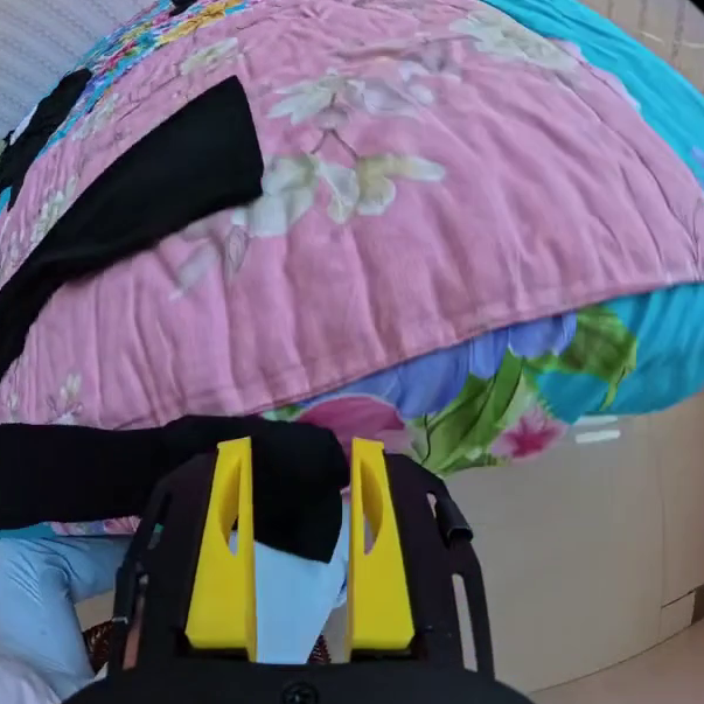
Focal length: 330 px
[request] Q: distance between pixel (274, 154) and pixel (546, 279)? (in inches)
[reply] They're about 8.3 in apart.
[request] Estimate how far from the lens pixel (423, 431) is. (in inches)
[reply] I'd say 7.7 in.
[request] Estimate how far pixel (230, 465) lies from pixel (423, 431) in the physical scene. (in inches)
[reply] roughly 5.3 in
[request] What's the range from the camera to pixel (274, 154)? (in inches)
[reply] The depth is 9.4 in.
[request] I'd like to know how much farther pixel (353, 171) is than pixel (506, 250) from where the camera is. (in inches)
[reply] By about 1.8 in.
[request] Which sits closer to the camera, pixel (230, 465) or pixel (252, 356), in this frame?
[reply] It looks like pixel (230, 465) is nearer.
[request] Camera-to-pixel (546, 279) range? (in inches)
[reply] Pixel (546, 279) sits about 6.3 in away.
